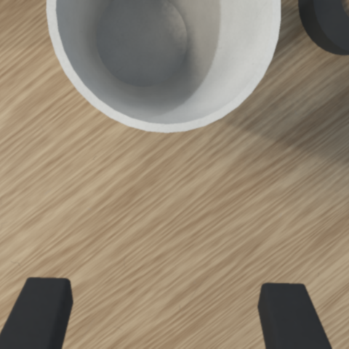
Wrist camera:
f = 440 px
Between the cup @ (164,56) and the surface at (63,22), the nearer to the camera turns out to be the surface at (63,22).
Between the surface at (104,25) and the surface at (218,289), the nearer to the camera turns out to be the surface at (104,25).
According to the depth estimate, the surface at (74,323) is 27.6 cm from the camera.
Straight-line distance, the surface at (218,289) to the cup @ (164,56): 15.0 cm.
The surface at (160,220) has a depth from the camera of 27.1 cm.
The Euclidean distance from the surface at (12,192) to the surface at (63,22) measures 12.9 cm.
